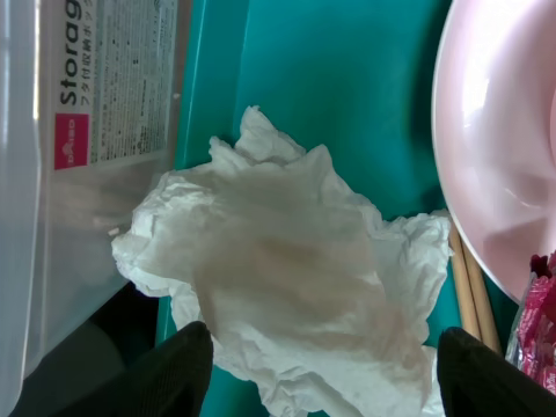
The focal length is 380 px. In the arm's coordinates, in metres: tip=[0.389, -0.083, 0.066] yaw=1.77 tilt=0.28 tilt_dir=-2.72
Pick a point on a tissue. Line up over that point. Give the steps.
Tissue: pixel (308, 279)
Spot straight below the gripper: (326, 319)
Error right in the picture ≈ -0.006 m
Error up in the picture ≈ 0.008 m
Picture right, in the arm's axes = (cos(yaw), sin(yaw)) = (cos(1.77), sin(1.77)) = (-0.198, 0.980)
Picture up, in the arm's axes = (-sin(yaw), cos(yaw)) = (-0.980, -0.198)
Move = error right · picture right + error up · picture up = -0.006 · (-0.198, 0.980) + 0.008 · (-0.980, -0.198) = (-0.007, -0.007) m
Target = tip + move = (0.389, -0.083) + (-0.007, -0.007) = (0.382, -0.090) m
Length of the move = √((-0.007)² + (-0.007)²) = 0.010 m
Already lined up (within 0.02 m)? 0.010 < 0.02, so yes
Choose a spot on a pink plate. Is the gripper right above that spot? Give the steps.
Pink plate: pixel (509, 39)
Spot straight below the gripper: (326, 319)
Error right in the picture ≈ 0.058 m
Error up in the picture ≈ 0.085 m
Picture right, in the arm's axes = (cos(yaw), sin(yaw)) = (cos(1.77), sin(1.77)) = (-0.198, 0.980)
Picture up, in the arm's axes = (-sin(yaw), cos(yaw)) = (-0.980, -0.198)
Move = error right · picture right + error up · picture up = 0.058 · (-0.198, 0.980) + 0.085 · (-0.980, -0.198) = (-0.095, 0.040) m
Target = tip + move = (0.389, -0.083) + (-0.095, 0.040) = (0.294, -0.043) m
Length of the move = √((-0.095)² + 0.040²) = 0.103 m
Lined up (within 0.02 m)? 0.103 ≥ 0.02, so no
